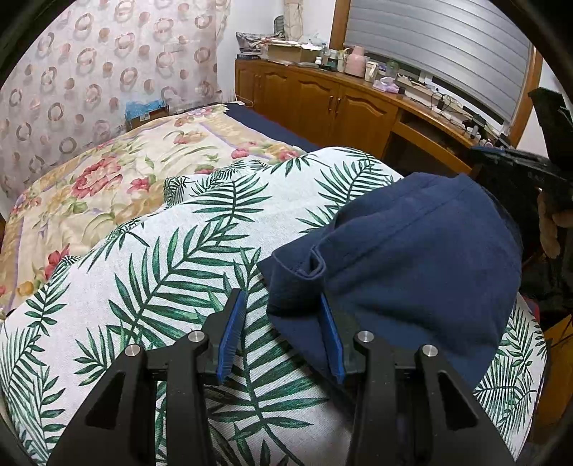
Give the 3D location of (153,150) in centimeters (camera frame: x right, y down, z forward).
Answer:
(-49.2, -35.5, 70.4)

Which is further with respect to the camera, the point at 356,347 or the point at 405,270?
the point at 405,270

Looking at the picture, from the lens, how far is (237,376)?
0.345 ft

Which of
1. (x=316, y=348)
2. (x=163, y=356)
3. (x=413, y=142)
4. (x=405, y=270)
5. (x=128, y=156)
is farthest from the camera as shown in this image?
(x=413, y=142)

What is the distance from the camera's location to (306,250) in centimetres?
14.1

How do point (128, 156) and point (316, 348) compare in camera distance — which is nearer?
point (316, 348)

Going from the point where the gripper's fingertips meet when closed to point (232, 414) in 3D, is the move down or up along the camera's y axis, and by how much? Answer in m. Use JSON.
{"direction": "down", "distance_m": 0.057}

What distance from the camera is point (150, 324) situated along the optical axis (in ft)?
0.377

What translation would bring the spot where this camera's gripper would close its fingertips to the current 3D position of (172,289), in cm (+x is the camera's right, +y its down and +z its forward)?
(-7.1, -0.4, 0.2)

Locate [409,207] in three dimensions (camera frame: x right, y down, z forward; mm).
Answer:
(96, -26, 144)

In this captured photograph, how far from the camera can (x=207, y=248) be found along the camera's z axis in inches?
6.12

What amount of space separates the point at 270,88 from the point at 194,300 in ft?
5.717

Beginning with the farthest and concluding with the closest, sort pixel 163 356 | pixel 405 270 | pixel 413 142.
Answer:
pixel 413 142 → pixel 405 270 → pixel 163 356

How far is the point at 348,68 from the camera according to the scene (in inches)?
43.96

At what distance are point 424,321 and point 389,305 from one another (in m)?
0.027

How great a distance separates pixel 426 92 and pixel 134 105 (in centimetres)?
202.8

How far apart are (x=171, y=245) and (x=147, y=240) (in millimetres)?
23

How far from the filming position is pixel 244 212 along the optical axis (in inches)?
7.14

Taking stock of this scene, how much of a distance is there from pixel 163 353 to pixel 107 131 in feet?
6.137

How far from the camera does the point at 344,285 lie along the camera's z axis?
0.407 feet

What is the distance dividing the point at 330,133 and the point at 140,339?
142.8 cm

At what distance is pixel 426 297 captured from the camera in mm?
112

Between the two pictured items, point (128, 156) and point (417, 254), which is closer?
point (417, 254)

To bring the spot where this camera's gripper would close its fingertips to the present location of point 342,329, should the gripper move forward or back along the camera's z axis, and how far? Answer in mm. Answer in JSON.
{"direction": "back", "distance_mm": 49}

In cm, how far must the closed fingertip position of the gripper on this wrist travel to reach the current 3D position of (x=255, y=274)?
2.7

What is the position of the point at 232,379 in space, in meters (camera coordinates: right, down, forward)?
(-0.026, 0.075, 0.103)

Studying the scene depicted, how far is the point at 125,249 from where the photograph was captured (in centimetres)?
14.4
